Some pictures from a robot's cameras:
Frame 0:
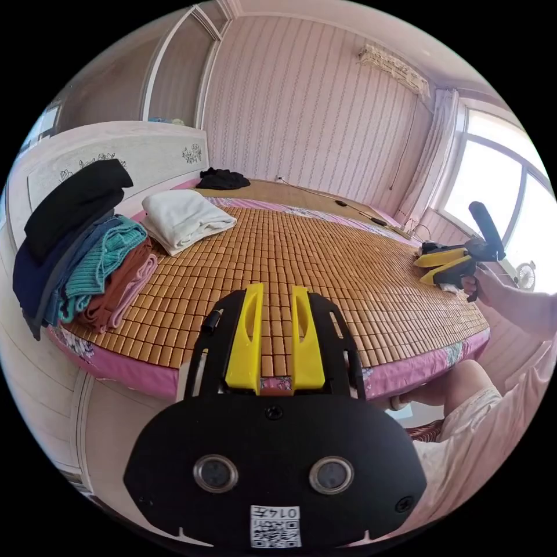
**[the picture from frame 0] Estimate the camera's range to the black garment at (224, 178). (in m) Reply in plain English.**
The estimated depth of the black garment at (224, 178) from the camera is 1.161m.

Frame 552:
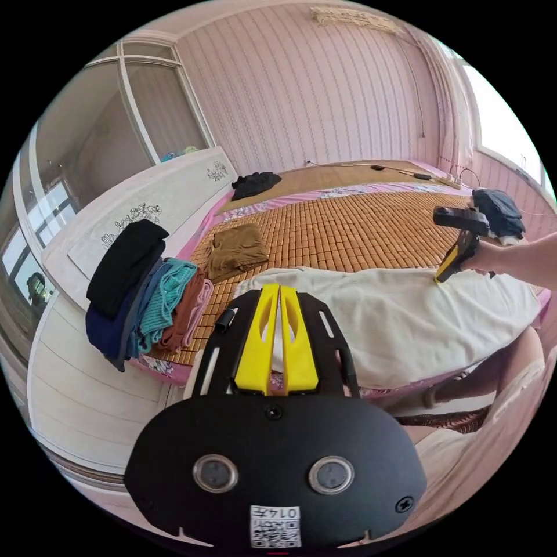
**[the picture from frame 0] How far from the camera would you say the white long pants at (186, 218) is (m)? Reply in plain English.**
The camera is separated from the white long pants at (186, 218) by 0.440m.

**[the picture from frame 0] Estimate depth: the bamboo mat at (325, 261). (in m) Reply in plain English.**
In camera coordinates, the bamboo mat at (325, 261) has a depth of 0.547m.

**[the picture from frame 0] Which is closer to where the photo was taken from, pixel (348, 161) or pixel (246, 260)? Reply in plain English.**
Comparing pixel (348, 161) and pixel (246, 260), the smaller distance from the camera belongs to pixel (246, 260).

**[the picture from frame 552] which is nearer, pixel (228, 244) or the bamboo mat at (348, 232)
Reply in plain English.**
Of pixel (228, 244) and the bamboo mat at (348, 232), the one in front from the camera's view is the bamboo mat at (348, 232).

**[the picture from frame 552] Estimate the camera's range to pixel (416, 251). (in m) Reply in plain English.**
The estimated depth of pixel (416, 251) from the camera is 0.392m.

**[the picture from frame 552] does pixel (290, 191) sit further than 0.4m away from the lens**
yes

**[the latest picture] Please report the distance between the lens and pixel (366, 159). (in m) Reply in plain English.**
The camera is separated from pixel (366, 159) by 1.292m.

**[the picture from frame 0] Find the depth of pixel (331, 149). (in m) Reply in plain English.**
Measured from the camera, pixel (331, 149) is 1.354m away.

